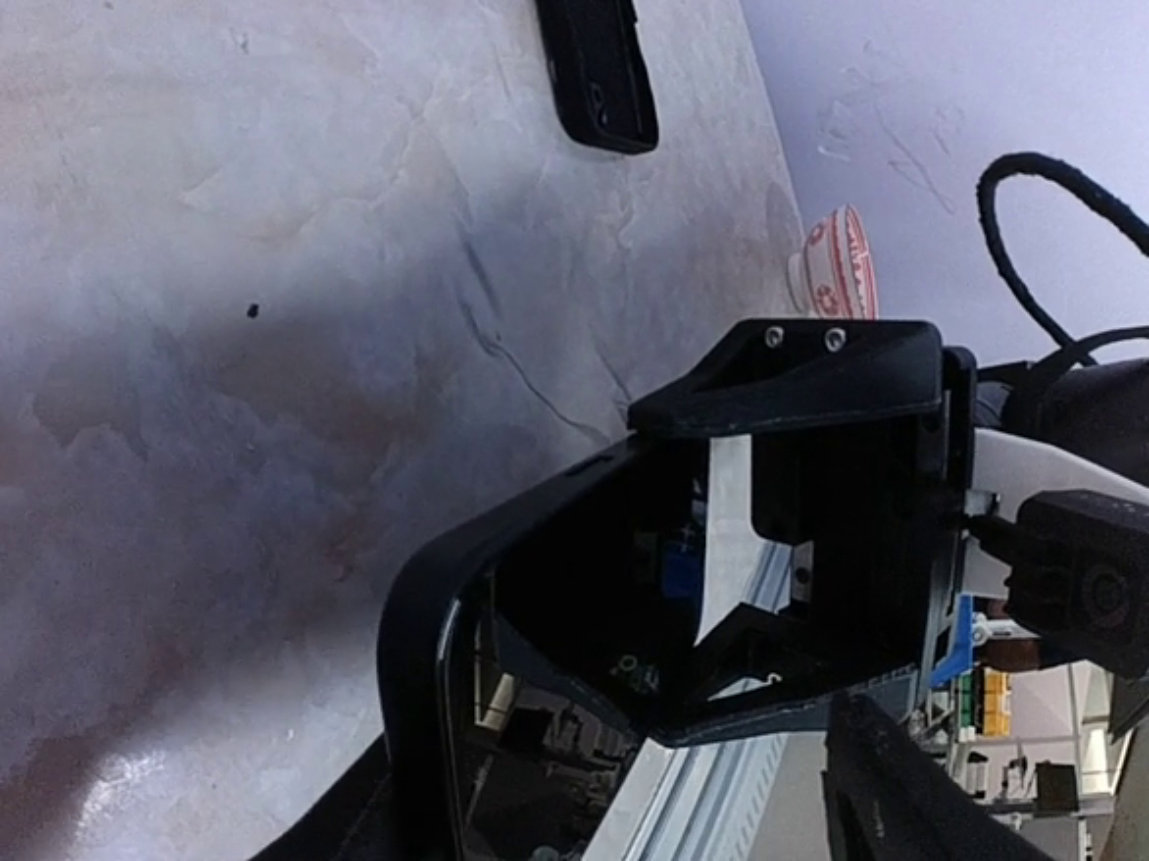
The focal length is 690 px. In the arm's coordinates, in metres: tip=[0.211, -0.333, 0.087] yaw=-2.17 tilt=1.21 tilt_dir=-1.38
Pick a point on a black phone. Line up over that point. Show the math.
Black phone: pixel (599, 75)
Where the gripper would land: (307, 677)
Error right in the image ≈ 0.108 m
Error up in the image ≈ 0.232 m
Image right, in the arm's axes = (cos(yaw), sin(yaw)) = (cos(-2.17), sin(-2.17)) = (-0.564, -0.826)
Image up, in the arm's axes = (-sin(yaw), cos(yaw)) = (0.826, -0.564)
Move = error right × image right + error up × image up = 0.108 × (-0.564, -0.826) + 0.232 × (0.826, -0.564) = (0.131, -0.220) m
Goal = tip + move = (0.211, -0.333) + (0.131, -0.220) = (0.342, -0.553) m
Distance to move = √(0.131² + (-0.220)²) = 0.256 m
Already lined up (within 0.02 m)? 0.256 ≥ 0.02, so no
